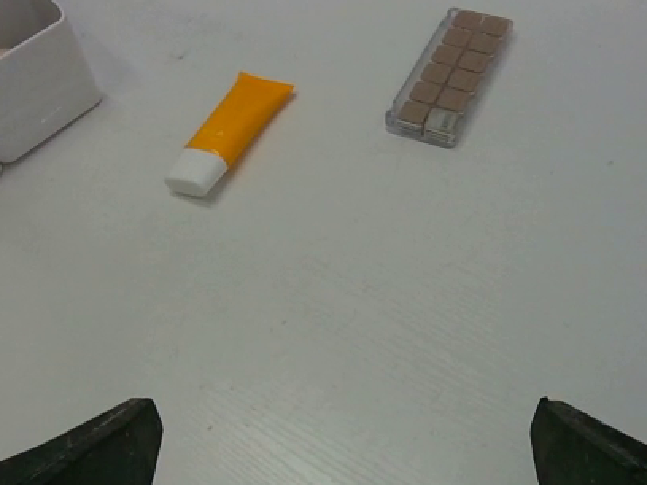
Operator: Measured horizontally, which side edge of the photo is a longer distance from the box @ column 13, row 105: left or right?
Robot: right
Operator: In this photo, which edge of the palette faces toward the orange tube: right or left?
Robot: left
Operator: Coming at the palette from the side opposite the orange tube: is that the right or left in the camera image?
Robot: right
